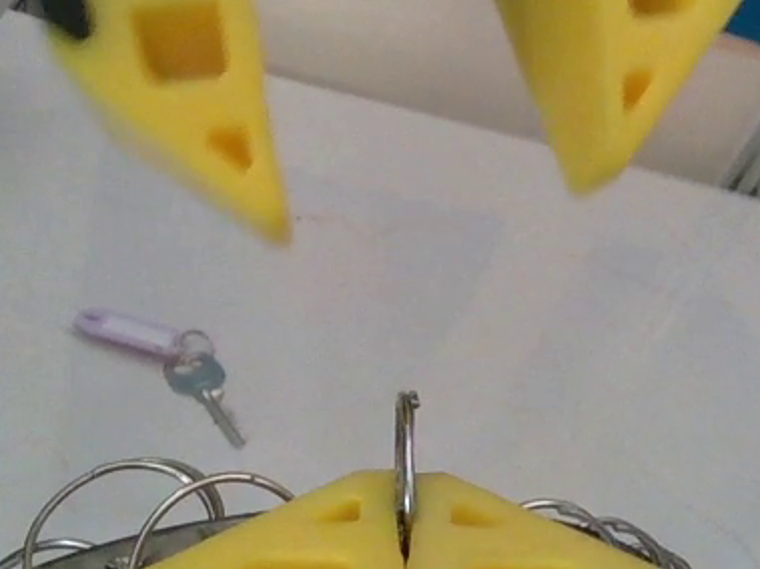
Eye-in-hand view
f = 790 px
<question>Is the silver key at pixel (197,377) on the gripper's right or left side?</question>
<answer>Left.</answer>
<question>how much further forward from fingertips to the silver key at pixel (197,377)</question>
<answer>~20.6 centimetres.</answer>
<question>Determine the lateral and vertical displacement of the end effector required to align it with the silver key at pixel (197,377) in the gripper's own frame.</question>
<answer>Left by 9.0 centimetres, down by 13.7 centimetres.</answer>
